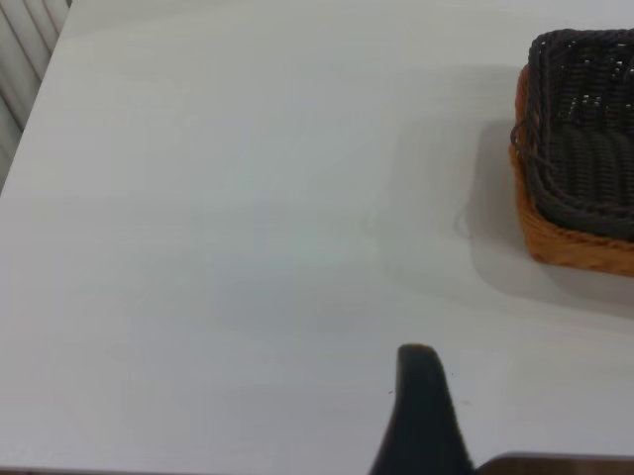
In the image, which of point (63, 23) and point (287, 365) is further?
point (63, 23)

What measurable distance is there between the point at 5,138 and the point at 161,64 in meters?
0.184

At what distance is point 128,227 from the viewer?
1.826 ft

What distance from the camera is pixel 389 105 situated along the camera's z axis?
64.8 centimetres

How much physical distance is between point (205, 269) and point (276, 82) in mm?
237

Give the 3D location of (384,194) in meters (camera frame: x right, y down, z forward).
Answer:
(0.059, -0.049, 0.589)

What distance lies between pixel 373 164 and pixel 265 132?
11.6cm

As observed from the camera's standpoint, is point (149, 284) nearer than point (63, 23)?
Yes

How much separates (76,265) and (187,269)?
0.095m

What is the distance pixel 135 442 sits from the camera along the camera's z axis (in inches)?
17.83

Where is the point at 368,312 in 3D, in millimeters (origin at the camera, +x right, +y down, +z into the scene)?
(38, 58, 518)

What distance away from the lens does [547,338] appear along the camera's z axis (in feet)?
1.683

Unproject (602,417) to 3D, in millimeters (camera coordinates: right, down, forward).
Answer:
(216, 134, 474)

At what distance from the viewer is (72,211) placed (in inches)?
22.18

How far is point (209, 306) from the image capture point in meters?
0.517

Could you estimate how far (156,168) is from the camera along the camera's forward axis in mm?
591

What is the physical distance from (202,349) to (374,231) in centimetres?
19.1

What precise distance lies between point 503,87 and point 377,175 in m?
0.189

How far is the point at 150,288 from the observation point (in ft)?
1.718

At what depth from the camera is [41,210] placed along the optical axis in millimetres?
561
